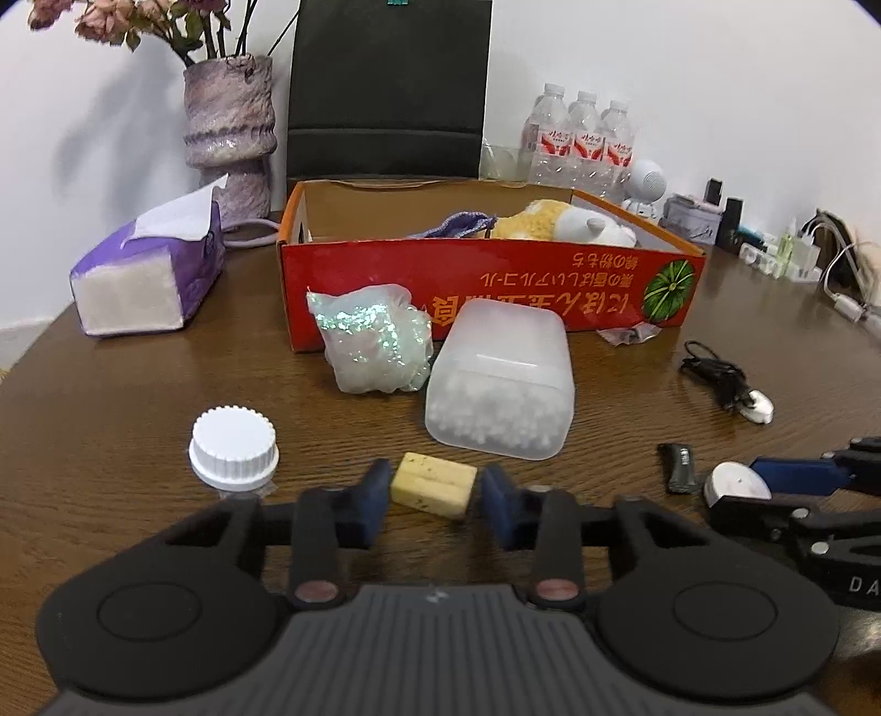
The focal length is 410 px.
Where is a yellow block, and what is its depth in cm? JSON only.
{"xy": [427, 483], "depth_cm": 15.7}
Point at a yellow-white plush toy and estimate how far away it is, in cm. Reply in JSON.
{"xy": [549, 220], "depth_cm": 32.8}
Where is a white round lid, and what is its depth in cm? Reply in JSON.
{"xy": [234, 453], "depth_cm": 14.5}
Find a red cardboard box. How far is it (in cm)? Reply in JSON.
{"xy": [653, 287], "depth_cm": 28.1}
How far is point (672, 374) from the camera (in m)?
0.256
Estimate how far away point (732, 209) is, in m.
0.621
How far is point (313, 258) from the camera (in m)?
0.209
